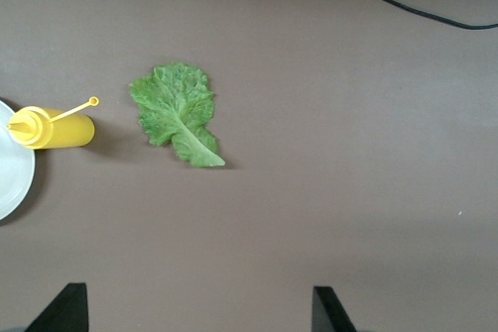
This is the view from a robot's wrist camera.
Q: Filling the blank in 'the leaf is to the ___ of the yellow squeeze bottle @ (40,128)', which word makes it true, right or left?
A: Right
Q: If the leaf were pushed a little toward the right edge of the frame, would it get farther from the centre?
A: No
Q: In normalised coordinates running from -1 at the right edge to +1 at the left edge, is the yellow squeeze bottle @ (40,128)'s horizontal coordinate positive or negative?
A: Positive
